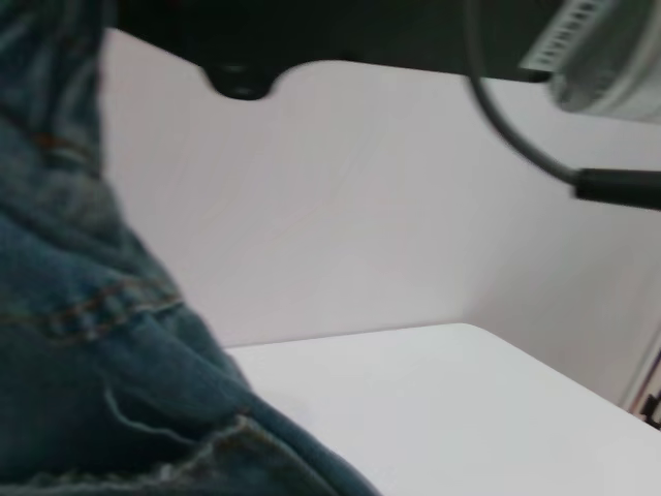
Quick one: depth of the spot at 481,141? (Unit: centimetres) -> 55.7 centimeters.
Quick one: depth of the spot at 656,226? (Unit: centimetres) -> 79.0 centimeters.
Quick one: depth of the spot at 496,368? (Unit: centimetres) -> 57.9 centimeters.
